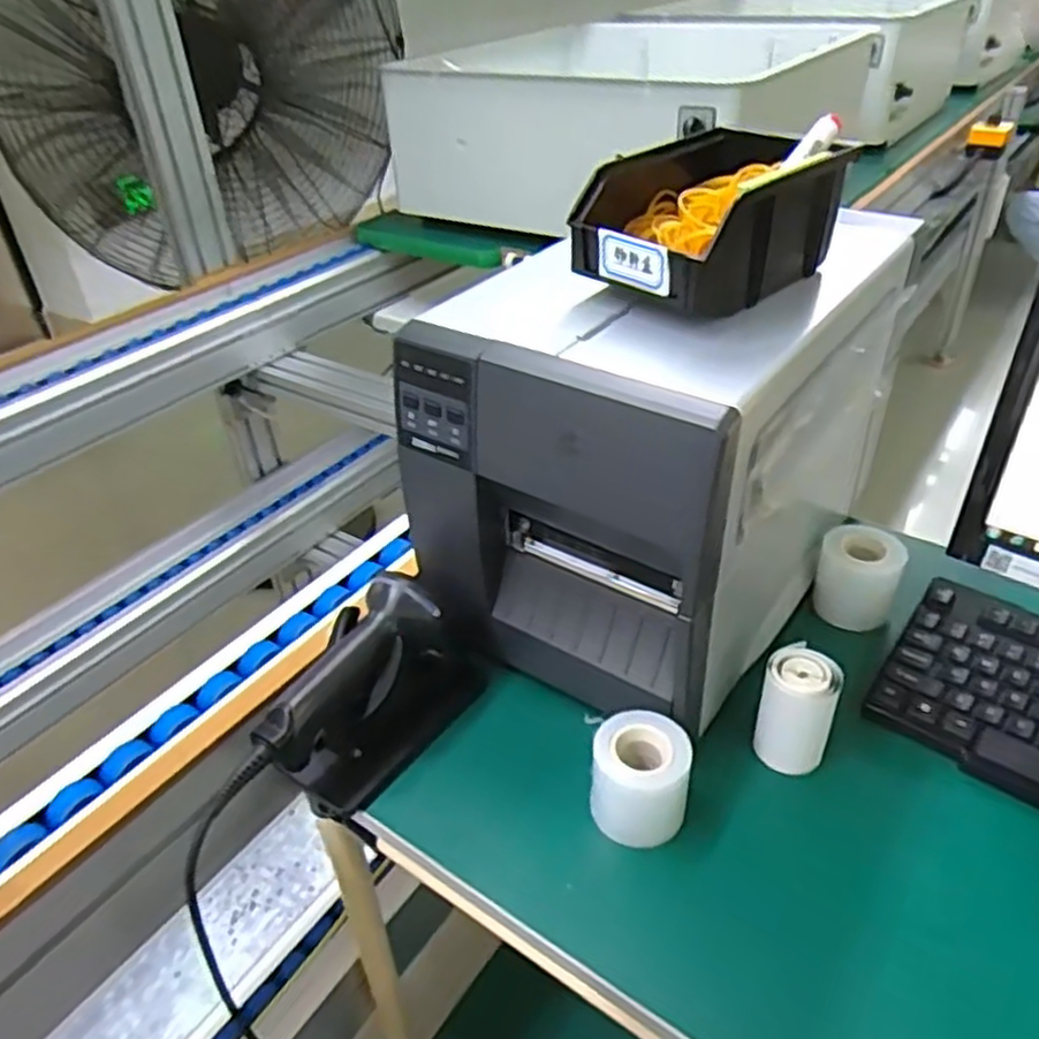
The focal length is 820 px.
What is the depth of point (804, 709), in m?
0.532
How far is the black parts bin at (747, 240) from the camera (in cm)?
53.7
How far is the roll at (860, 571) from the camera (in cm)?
67.8
